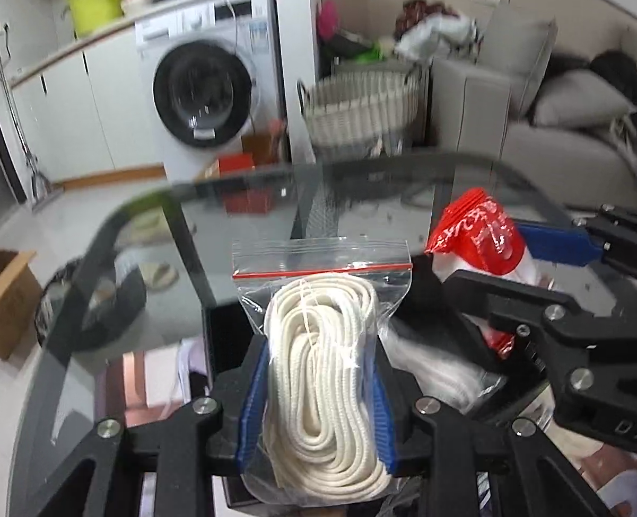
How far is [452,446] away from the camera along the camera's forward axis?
0.199 ft

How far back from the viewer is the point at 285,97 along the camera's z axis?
117.5cm

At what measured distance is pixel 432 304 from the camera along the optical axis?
174 mm

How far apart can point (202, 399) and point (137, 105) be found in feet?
5.323

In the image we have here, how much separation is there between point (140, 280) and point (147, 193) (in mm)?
181

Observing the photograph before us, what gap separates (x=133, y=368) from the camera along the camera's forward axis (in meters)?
0.227

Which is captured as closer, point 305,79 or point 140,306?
point 140,306

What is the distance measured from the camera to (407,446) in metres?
0.067

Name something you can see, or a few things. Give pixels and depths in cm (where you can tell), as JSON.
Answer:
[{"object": "woven laundry basket", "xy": [359, 108], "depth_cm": 92.9}, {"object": "glass table", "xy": [159, 246]}, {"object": "washing machine", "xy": [207, 88], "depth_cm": 116.9}, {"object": "packet", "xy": [477, 235], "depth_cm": 12.0}]

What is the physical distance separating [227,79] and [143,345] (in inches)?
43.89

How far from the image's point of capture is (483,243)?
119 millimetres

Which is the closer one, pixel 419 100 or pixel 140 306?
pixel 140 306

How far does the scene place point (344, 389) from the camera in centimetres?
9.8

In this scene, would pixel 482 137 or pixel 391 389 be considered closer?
pixel 391 389

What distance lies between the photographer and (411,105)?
1.036 m

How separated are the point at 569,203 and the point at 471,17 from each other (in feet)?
3.507

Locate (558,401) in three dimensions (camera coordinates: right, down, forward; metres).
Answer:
(0.065, 0.038, 0.064)

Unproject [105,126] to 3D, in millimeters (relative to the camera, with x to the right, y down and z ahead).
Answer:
(-1100, -687, 1325)
